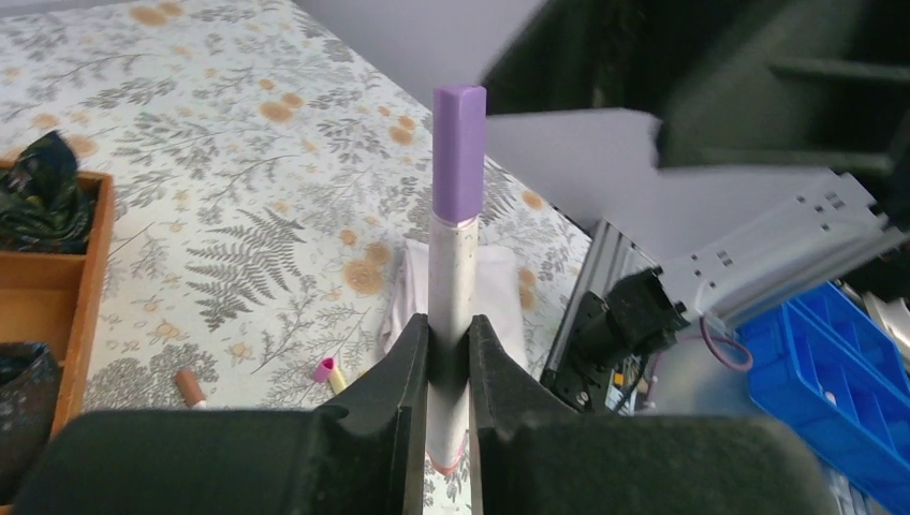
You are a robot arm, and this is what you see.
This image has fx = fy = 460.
1. Tell me whether the blue bin at x=825, y=374 has to head closer to the camera or farther from the camera to reach the purple cap at x=459, y=101.
closer
2. Tell me whether the wooden compartment tray at x=52, y=283 needs to go down or up in the image to reach the purple cap at x=459, y=101.
up
3. Along the horizontal axis of the image, is the wooden compartment tray at x=52, y=283 left or right of the blue bin at x=825, y=374?
left
4. Is the purple cap at x=459, y=101 more than 2.5 centimeters in width? Reply YES or NO.
NO
5. Direction in the image for moving the wooden compartment tray at x=52, y=283 to the blue bin at x=825, y=374? Answer up or down.
down
6. right or left: where does the purple cap at x=459, y=101 have to go to get to the wooden compartment tray at x=52, y=283?
left
7. If the robot picked up the wooden compartment tray at x=52, y=283 and set it down at the blue bin at x=825, y=374, would the object move farther from the camera or closer to the camera?
farther
